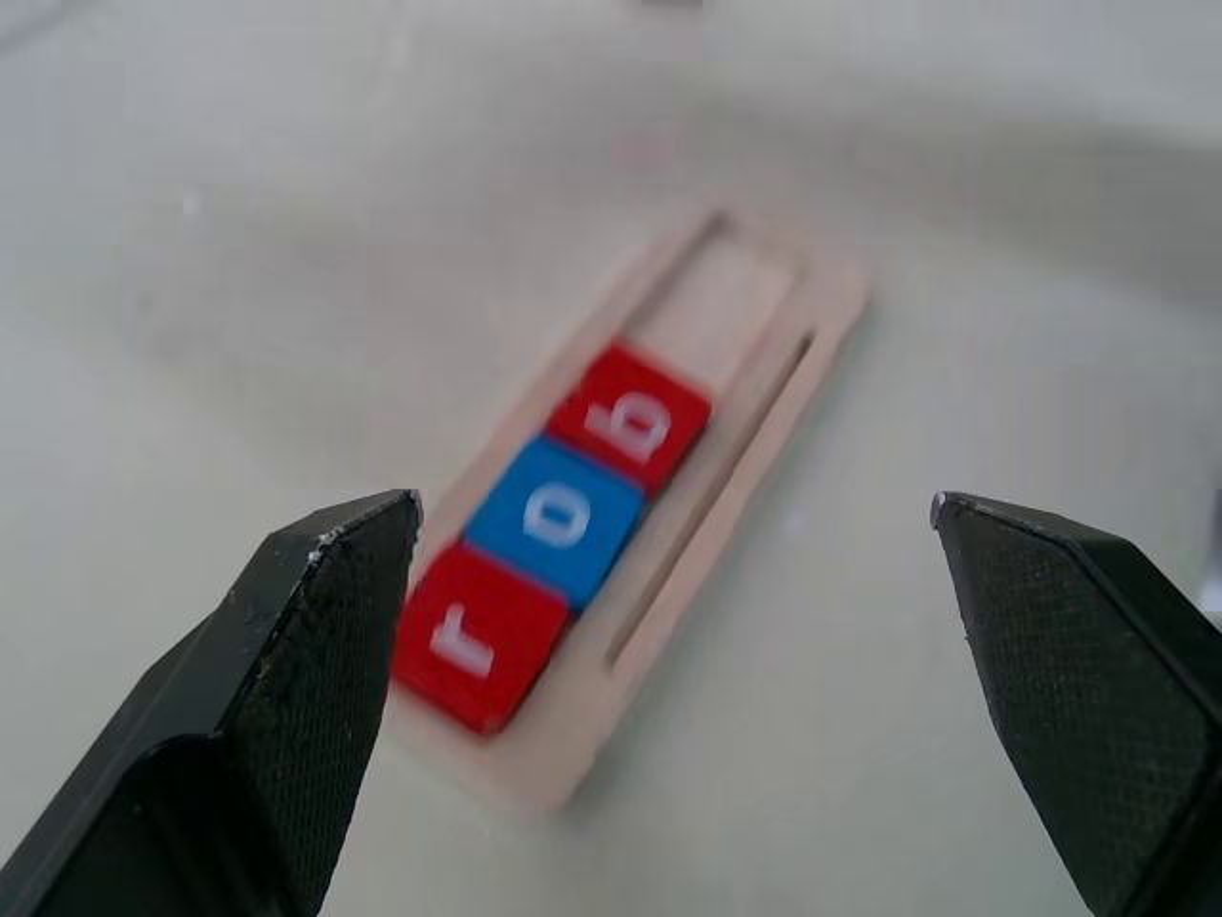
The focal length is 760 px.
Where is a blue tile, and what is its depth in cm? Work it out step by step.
Location: (558, 516)
Endpoints: (501, 480), (617, 555)
Size in pixels = sqrt((617 - 501)^2 + (555 - 480)^2) = 138 px
True size: about 3.0 cm
Depth = focal length * true size / size in pixels = 760 * 3.0 / 138 = 16.5 cm
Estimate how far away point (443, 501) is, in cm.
17.1
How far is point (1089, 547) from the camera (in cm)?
7.4
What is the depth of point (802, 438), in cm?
19.0
